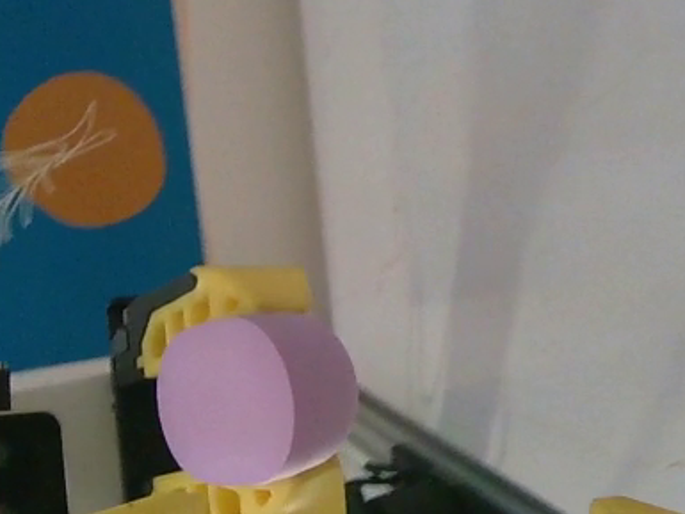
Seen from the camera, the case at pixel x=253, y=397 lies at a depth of 16 cm.
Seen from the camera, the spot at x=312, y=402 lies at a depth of 15 cm.
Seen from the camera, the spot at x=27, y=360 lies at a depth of 76 cm.
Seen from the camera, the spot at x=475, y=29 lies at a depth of 46 cm.
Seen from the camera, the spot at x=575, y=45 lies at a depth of 37 cm.
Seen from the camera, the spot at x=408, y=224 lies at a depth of 60 cm.
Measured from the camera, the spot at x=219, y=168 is 81 cm away.
